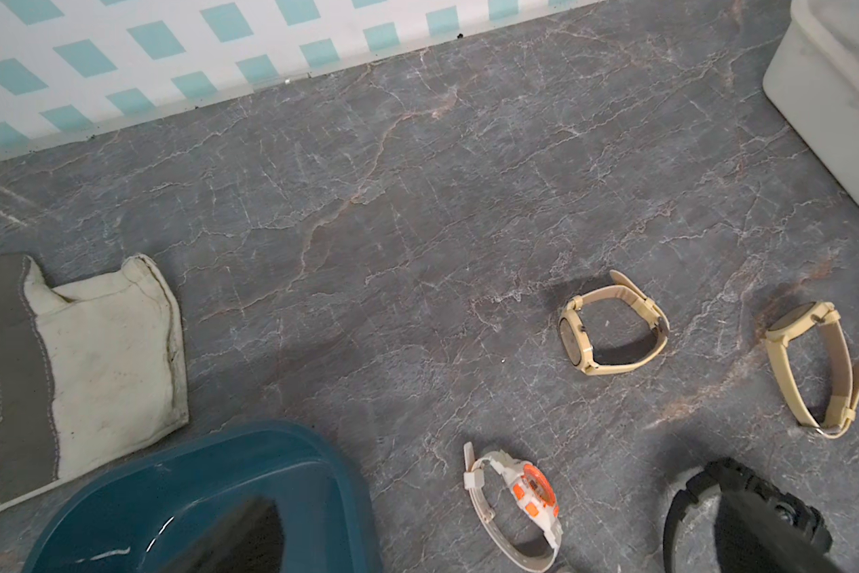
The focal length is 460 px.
Prompt: Is 9 inches more than the distance from the fingertips to the work glove at (8, 380)?
A) No
B) Yes
Response: A) No

Prompt: Is 19 inches more than the distance from the fingertips to the teal-blue storage box at (114, 527)?
A) No
B) Yes
Response: B) Yes

